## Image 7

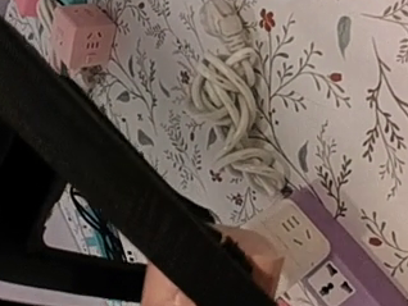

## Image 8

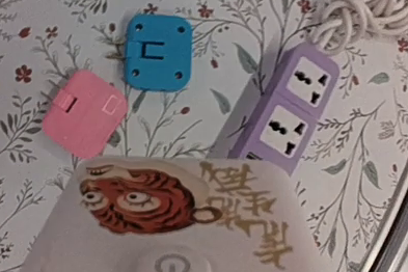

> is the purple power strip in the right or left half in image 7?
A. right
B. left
A. right
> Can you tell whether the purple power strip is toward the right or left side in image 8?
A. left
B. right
B. right
